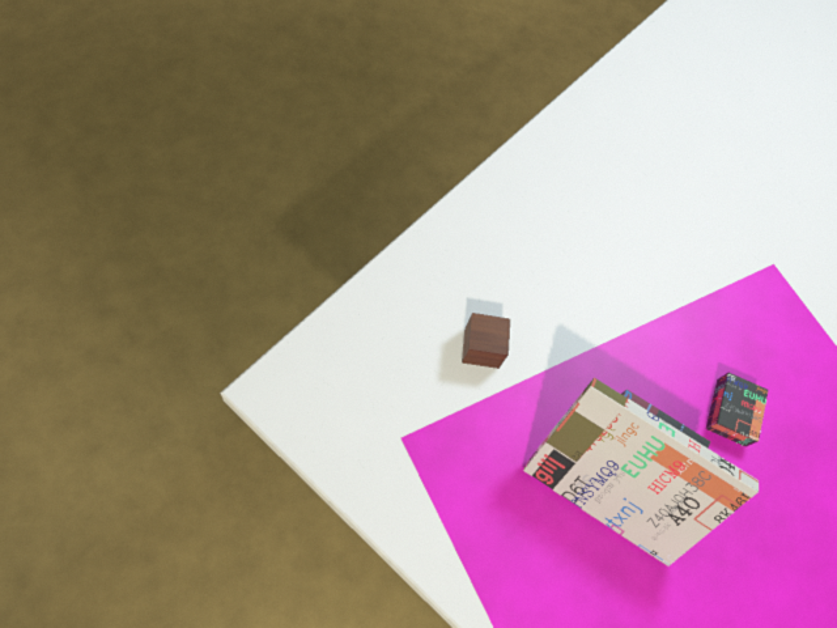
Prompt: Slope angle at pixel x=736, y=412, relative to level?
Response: 0 deg.

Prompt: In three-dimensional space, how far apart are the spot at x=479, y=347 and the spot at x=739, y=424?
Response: 25.7 centimetres.

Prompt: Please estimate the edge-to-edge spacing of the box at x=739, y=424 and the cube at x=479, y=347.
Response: 20.7 centimetres.

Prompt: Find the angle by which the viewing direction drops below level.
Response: 64 deg.

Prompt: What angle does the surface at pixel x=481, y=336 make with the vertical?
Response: 90 deg.

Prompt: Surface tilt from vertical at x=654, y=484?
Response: 28 deg.

